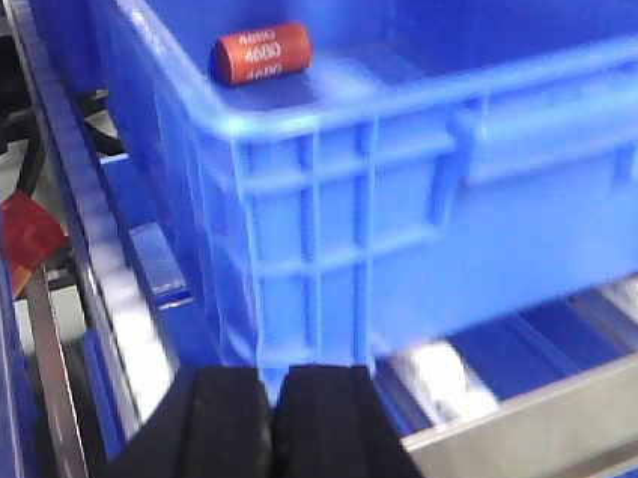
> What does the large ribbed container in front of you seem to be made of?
It seems to be made of plastic.
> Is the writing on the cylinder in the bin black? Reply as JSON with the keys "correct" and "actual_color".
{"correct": false, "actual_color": "white"}
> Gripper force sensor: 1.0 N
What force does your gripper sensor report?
1.0 N
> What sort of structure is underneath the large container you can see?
A metal-edged frame or rack
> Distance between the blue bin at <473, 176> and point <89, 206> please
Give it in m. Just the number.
0.282
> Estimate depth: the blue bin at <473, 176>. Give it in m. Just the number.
0.335
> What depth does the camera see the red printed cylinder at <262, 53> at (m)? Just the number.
0.659
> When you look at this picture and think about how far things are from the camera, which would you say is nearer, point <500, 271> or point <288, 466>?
point <288, 466>
